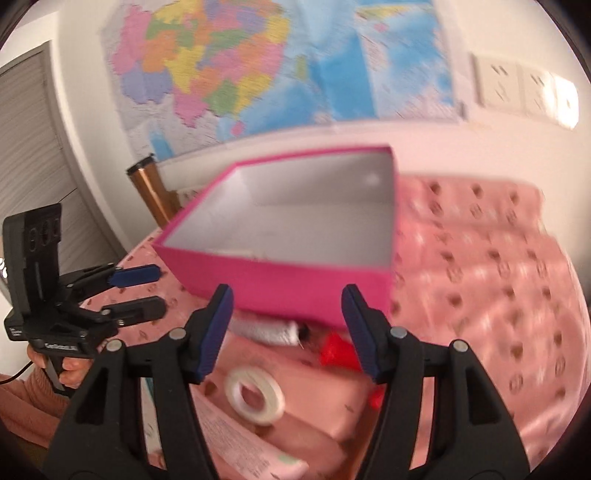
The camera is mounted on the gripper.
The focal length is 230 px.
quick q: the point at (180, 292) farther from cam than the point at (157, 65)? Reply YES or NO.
NO
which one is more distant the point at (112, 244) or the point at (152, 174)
Farther: the point at (112, 244)
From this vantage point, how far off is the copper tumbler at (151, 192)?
It's 494 millimeters away.
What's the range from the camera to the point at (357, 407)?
That's 148 millimeters.
